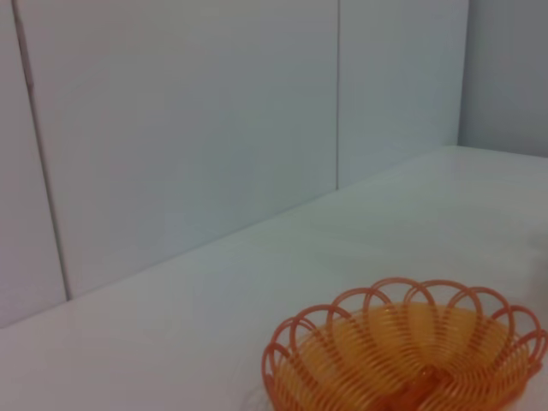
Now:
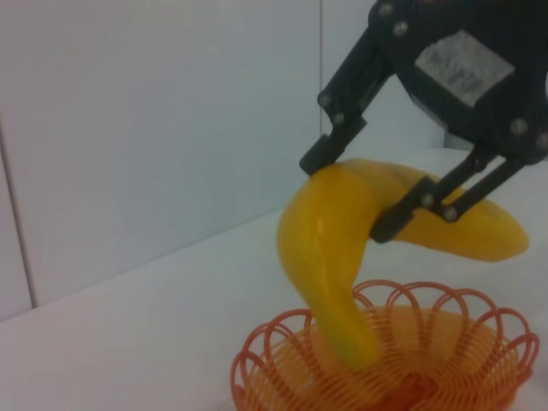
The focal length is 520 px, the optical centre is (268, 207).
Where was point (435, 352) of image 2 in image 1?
[450, 346]
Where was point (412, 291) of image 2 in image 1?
[428, 289]
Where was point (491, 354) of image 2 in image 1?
[503, 348]
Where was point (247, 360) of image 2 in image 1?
[275, 351]
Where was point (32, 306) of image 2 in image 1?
[68, 299]
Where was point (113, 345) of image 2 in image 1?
[145, 336]
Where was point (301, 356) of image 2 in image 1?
[324, 348]
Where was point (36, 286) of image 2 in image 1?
[71, 280]
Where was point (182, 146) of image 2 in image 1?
[207, 148]
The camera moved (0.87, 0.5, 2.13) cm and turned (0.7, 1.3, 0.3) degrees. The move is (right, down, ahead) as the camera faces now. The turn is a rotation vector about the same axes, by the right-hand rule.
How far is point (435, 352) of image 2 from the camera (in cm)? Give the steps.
Match in image 1: (450, 346)
Lens distortion: small
Corrected for the turn = (450, 346) rotated by (-0.7, -1.3, -0.3) degrees = (438, 351)
Parallax in x = 438 - 435 = 3 px, too small to triangulate
Depth by eye ~ 31.6 cm
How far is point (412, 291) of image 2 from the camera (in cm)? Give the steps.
Match in image 1: (428, 289)
Lens distortion: small
Corrected for the turn = (428, 289) rotated by (-0.7, -1.3, -0.3) degrees = (416, 294)
Parallax in x = 416 - 412 = 4 px, too small to triangulate
Depth by eye ~ 42.3 cm
